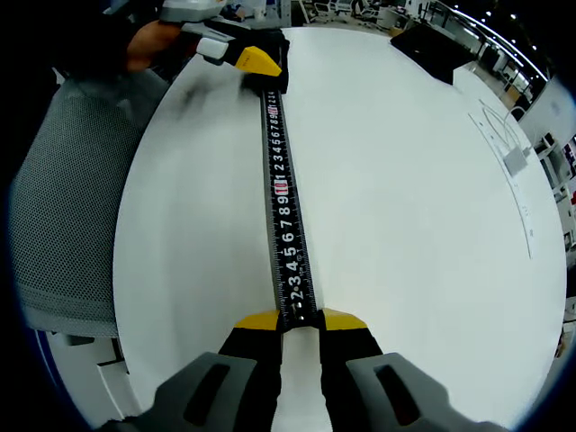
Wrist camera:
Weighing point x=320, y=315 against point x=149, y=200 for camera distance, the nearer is point x=320, y=315.
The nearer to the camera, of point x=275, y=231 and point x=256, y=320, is point x=256, y=320.
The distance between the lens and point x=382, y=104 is 197 millimeters.
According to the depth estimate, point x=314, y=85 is 208 millimeters from the camera.
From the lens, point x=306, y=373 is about 108 millimeters away.
